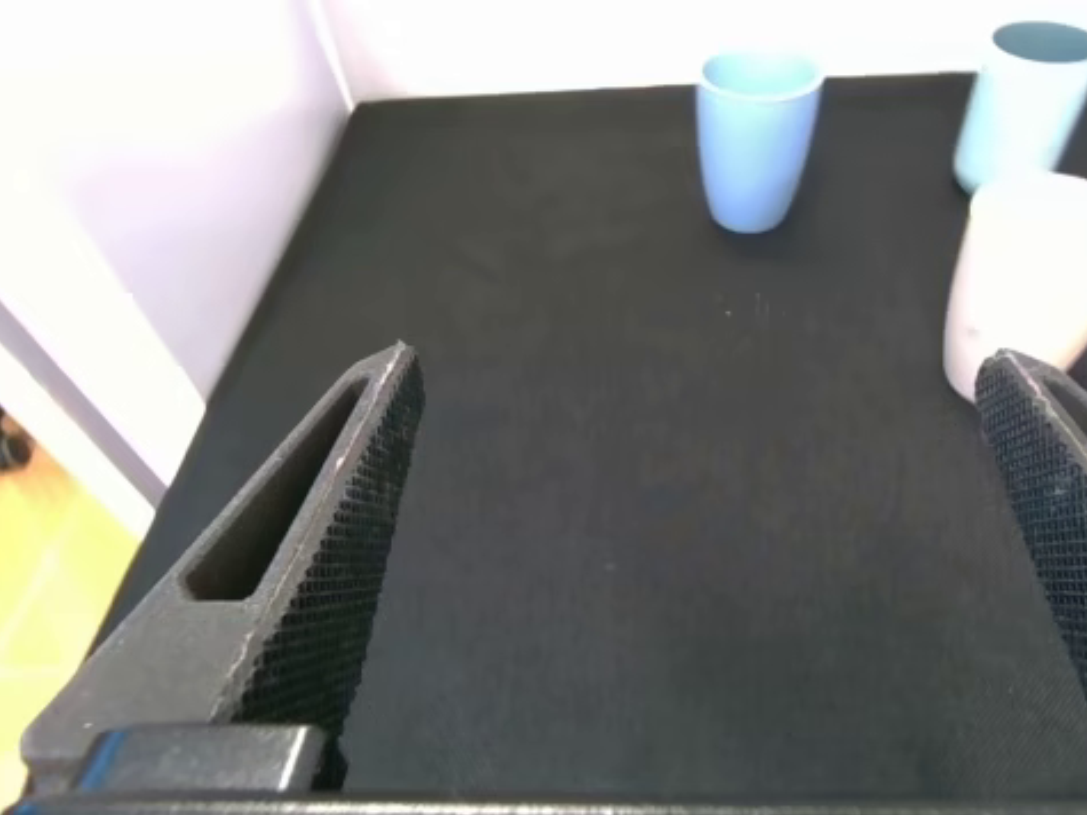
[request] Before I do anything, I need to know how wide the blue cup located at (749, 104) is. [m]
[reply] 0.069 m
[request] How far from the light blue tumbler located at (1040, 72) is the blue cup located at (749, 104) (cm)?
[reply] 17.7 cm
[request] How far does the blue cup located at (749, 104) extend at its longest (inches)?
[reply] 4.5 in
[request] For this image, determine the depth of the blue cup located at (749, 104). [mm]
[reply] 430 mm
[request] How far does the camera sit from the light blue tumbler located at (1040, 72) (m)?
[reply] 0.437 m
